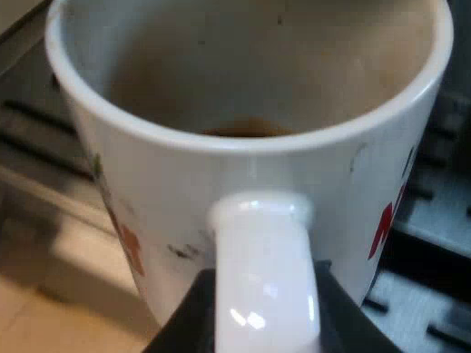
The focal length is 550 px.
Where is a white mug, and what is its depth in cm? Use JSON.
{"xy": [172, 46], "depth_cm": 16.4}
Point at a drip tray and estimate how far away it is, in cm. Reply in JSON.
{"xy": [453, 296], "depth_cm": 18.1}
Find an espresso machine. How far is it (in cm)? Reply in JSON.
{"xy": [446, 318], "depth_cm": 17.3}
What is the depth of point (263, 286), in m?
0.091
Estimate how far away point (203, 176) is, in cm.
10.0
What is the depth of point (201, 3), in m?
0.158
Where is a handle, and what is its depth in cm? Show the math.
Pixel: (268, 308)
Edge pixels: (216, 293), (316, 288)
Size in the image = √((316 − 216)² + (293 − 288)²) = 100 px
Actual size ≈ 1.6 cm
Distance from the camera = focal length × actual size / size in the image = 550 × 1.6 / 100 = 8.8 cm
